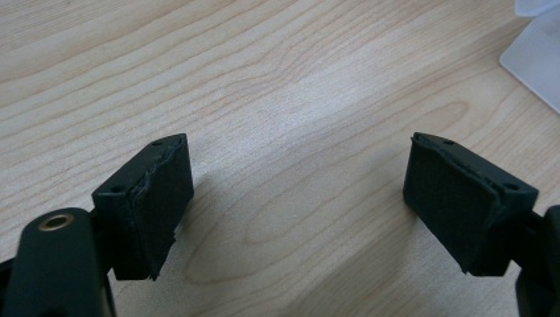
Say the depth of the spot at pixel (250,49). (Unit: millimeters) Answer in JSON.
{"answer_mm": 129}
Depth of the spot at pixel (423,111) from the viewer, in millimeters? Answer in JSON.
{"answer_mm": 117}
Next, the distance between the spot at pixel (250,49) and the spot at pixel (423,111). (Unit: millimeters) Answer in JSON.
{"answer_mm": 79}
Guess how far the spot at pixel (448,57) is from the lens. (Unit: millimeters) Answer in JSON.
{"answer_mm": 129}
